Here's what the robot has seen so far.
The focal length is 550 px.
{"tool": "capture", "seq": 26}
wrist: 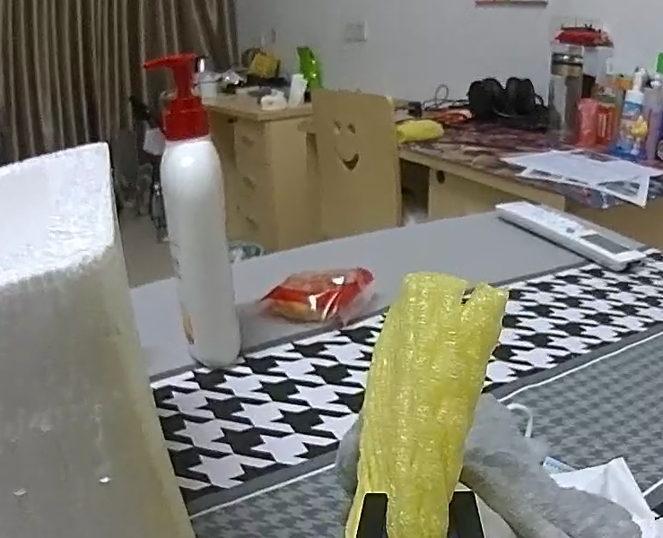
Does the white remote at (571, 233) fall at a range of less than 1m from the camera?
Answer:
yes
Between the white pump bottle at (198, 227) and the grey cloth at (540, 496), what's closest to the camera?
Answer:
the grey cloth
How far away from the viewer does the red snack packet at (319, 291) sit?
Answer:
0.41m
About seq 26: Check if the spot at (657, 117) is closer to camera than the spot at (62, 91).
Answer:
yes
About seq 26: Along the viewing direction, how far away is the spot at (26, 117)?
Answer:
3.11m
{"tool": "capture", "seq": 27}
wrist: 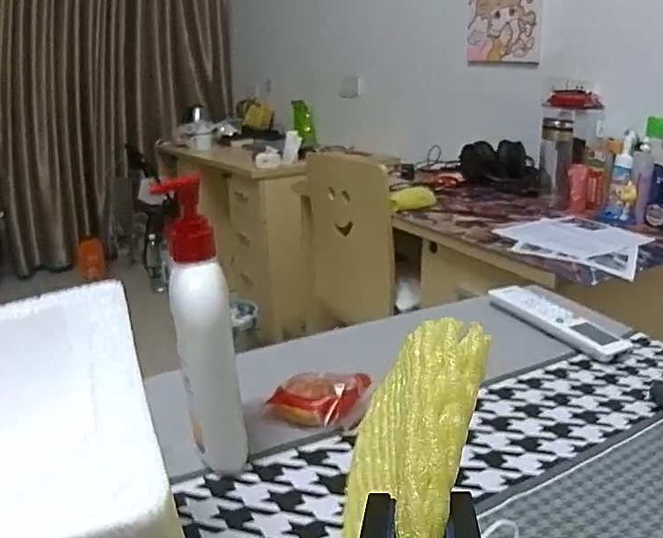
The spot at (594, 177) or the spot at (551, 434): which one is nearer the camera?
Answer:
the spot at (551, 434)
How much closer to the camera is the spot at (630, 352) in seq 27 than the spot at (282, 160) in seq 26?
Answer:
1.30m
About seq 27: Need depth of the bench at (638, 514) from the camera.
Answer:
0.30m
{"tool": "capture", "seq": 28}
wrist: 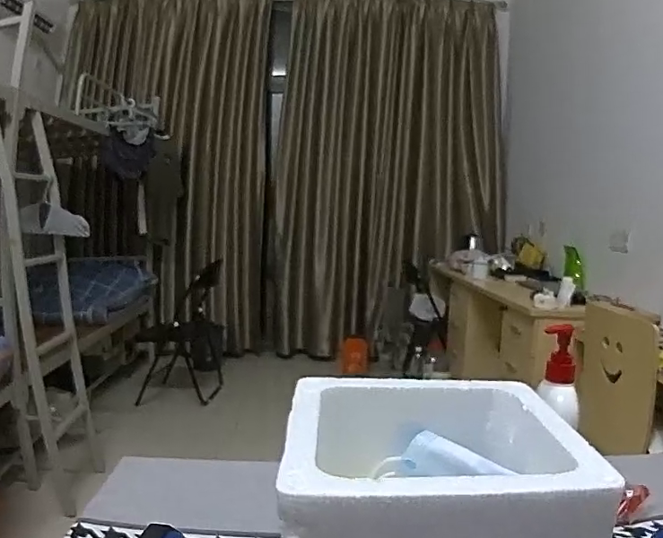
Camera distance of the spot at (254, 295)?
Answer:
3.96m
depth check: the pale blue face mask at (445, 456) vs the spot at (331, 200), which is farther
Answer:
the spot at (331, 200)
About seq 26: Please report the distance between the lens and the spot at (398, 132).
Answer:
1.09m
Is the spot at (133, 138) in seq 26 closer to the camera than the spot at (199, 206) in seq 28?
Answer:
yes
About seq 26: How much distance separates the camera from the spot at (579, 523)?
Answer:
0.13m
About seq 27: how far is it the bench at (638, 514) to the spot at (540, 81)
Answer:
1.37m
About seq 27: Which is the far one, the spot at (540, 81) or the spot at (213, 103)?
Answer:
the spot at (213, 103)
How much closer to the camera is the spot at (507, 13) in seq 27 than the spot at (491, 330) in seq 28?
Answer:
1.15m
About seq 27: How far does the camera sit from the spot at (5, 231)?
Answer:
3.26m
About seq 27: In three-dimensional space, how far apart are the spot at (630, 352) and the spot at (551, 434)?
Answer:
0.20m
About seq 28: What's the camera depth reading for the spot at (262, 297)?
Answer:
4.05m
